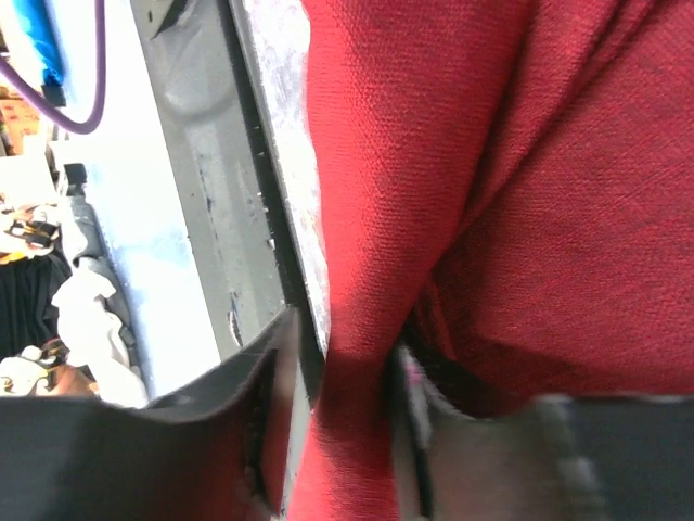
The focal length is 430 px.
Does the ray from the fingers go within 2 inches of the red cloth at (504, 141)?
no
